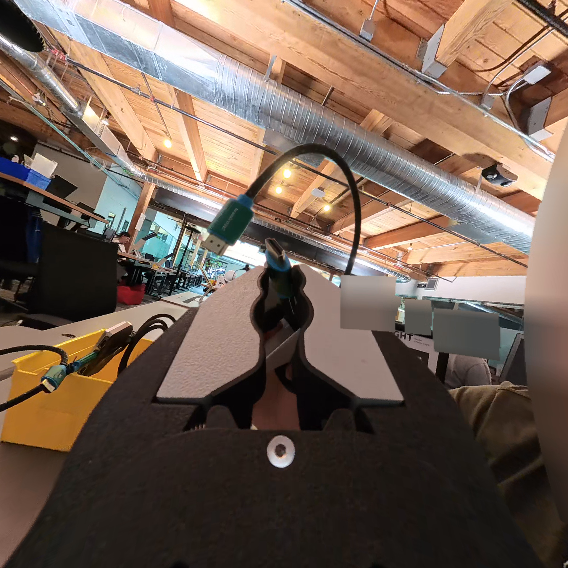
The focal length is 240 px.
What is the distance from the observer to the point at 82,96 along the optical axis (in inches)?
157.26

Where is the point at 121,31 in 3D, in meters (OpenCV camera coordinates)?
(-1.325, -2.056, 1.938)

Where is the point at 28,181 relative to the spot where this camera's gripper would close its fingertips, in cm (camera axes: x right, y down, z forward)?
(-180.9, -71.7, 154.3)

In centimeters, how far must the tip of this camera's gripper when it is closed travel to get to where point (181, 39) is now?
290.7

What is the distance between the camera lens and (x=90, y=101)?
3880 mm

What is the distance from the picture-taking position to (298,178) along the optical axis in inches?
195.90

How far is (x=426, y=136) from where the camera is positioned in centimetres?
233.0

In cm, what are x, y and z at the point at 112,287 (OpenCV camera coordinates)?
(-103.4, 2.4, 143.7)

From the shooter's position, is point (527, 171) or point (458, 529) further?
point (527, 171)

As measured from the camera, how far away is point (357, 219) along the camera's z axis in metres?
0.268

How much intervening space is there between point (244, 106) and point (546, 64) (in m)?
2.512

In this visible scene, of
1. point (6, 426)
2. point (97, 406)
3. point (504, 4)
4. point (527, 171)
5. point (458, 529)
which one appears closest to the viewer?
point (458, 529)

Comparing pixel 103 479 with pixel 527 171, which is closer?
pixel 103 479

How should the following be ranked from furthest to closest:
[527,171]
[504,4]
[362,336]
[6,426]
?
[527,171] → [504,4] → [6,426] → [362,336]

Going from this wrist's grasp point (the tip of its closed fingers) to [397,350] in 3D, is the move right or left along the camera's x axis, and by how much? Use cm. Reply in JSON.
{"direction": "right", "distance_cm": 3.8}

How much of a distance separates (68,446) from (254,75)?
274.0 cm

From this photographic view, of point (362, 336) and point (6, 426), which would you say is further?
point (6, 426)

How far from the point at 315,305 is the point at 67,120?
22.568 ft

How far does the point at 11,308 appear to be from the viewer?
2424 mm

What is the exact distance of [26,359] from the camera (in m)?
0.301

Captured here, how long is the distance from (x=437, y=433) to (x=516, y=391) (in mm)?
406

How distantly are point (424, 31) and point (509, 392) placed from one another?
117.56 inches

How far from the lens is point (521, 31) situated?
1813mm

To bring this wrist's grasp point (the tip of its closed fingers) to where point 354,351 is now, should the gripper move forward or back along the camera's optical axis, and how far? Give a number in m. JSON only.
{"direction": "back", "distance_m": 0.067}

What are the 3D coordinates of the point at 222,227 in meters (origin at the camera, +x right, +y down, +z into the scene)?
(-0.028, -0.025, 0.107)

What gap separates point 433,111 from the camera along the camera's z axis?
6.950 feet

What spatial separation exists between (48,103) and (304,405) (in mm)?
6299
